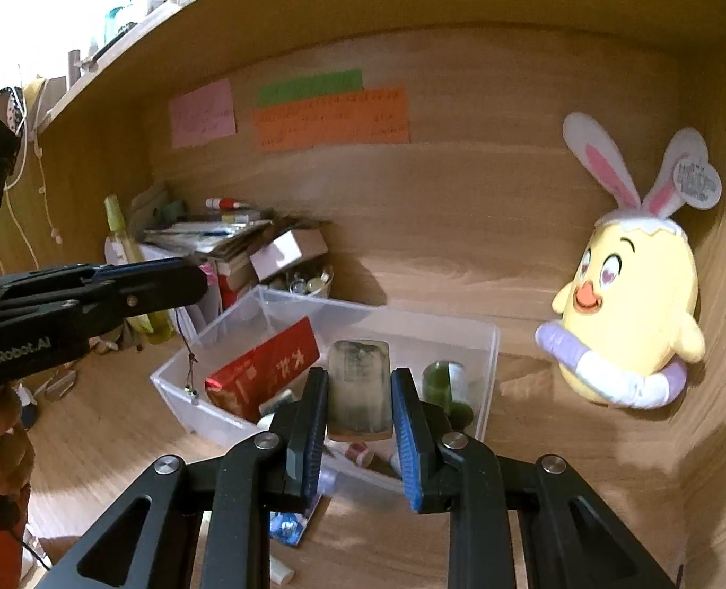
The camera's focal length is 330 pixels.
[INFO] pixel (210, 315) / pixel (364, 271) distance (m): 0.210
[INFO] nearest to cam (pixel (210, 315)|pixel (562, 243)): pixel (562, 243)
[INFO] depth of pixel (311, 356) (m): 0.342
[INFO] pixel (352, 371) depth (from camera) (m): 0.120
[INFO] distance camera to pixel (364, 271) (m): 0.434
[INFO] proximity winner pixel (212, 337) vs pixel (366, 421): pixel (366, 421)
